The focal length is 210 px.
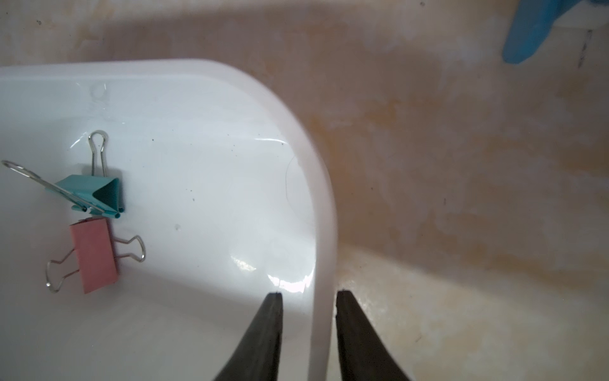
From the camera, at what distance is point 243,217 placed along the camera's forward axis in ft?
0.480

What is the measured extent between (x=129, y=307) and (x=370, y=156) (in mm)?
208

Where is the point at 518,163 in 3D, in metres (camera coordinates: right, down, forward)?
(0.105, -0.012, 0.104)

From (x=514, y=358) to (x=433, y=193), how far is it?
91mm

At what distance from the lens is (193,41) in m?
0.147

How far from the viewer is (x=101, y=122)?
16.6cm

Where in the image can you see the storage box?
(324, 211)

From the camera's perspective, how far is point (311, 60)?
127 mm

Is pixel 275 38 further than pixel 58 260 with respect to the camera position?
No

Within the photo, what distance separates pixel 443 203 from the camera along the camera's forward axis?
0.377 feet

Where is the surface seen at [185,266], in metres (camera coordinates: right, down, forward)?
(-0.091, 0.056, 0.163)

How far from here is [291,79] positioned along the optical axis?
13.1 centimetres

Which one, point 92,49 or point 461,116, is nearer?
point 461,116

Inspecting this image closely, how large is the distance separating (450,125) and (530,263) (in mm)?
76

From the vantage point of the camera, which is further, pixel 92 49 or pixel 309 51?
pixel 92 49

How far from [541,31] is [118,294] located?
29.7cm

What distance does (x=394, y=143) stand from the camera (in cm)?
11.8

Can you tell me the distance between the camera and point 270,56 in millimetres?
133
